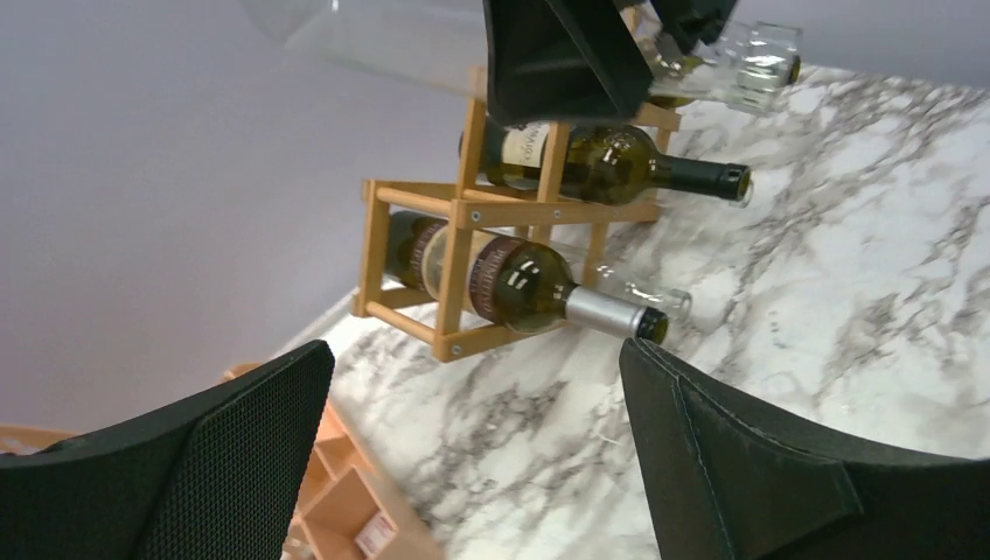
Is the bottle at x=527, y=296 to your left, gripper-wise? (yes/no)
no
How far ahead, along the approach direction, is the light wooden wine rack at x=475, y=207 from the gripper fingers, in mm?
200 mm
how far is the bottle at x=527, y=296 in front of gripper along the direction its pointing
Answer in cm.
16.0 cm
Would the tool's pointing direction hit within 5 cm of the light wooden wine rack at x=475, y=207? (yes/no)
no
